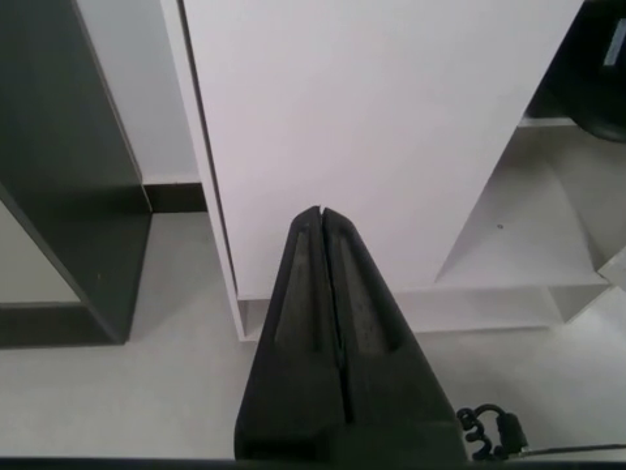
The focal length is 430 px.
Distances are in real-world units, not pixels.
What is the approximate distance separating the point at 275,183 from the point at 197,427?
14.26 inches

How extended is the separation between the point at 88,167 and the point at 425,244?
40.9 cm

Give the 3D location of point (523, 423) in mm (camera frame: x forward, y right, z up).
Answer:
(578, 280, -252)

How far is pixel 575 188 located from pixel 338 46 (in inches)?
18.14

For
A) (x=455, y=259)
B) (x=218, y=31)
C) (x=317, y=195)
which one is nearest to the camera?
(x=218, y=31)

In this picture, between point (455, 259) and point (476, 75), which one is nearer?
point (476, 75)

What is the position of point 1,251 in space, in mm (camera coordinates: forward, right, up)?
(409, -315, -16)

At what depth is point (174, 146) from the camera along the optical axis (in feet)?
2.170

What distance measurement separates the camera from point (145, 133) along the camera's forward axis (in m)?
0.636

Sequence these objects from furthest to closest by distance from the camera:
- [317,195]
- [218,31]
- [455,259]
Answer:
[455,259] > [317,195] > [218,31]

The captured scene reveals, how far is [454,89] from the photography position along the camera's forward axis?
1.038 feet

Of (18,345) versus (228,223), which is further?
(18,345)

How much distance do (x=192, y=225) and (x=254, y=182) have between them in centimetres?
41.5

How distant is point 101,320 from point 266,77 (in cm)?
40.3

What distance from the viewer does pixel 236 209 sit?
0.394 metres

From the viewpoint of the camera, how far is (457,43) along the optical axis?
289mm

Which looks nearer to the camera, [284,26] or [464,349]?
[284,26]

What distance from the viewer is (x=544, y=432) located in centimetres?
57.1

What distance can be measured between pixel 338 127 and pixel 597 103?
25.3cm

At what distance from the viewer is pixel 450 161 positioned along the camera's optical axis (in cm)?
37.2

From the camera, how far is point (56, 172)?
0.433 m

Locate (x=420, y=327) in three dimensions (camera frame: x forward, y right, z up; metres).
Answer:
(0.630, 0.156, -0.135)

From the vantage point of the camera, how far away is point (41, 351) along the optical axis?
588 millimetres
